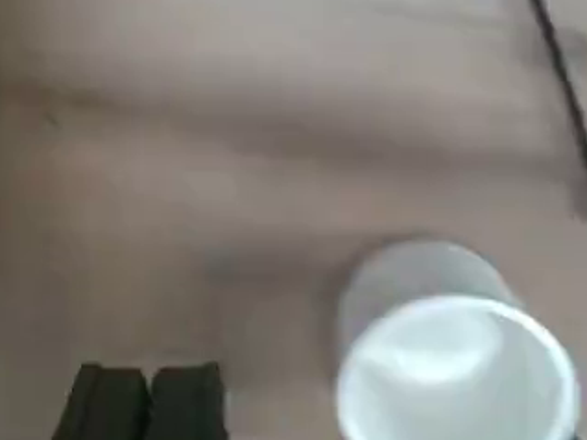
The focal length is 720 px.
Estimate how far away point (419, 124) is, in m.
0.354
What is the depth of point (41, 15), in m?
0.366
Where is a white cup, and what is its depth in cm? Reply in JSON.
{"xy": [458, 391], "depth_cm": 36.8}
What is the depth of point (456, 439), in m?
0.334
